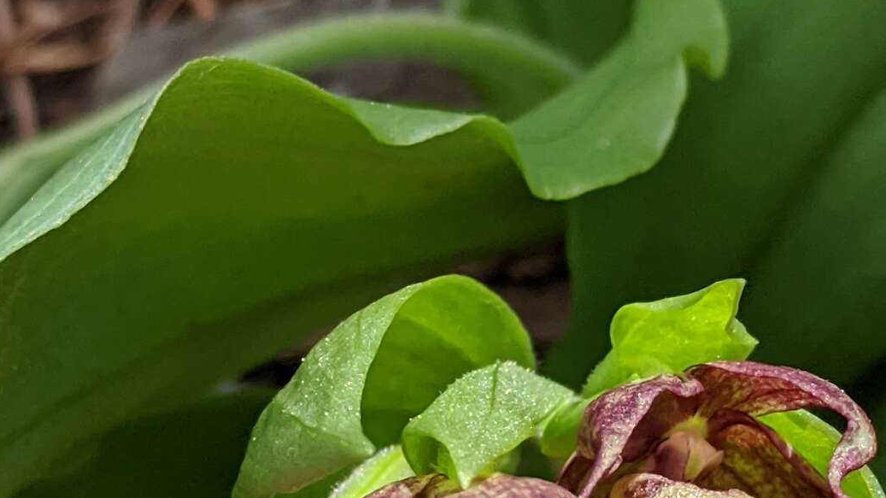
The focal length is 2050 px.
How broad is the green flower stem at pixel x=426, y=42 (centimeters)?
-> 0.4 cm
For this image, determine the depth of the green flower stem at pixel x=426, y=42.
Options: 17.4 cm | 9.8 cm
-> 17.4 cm
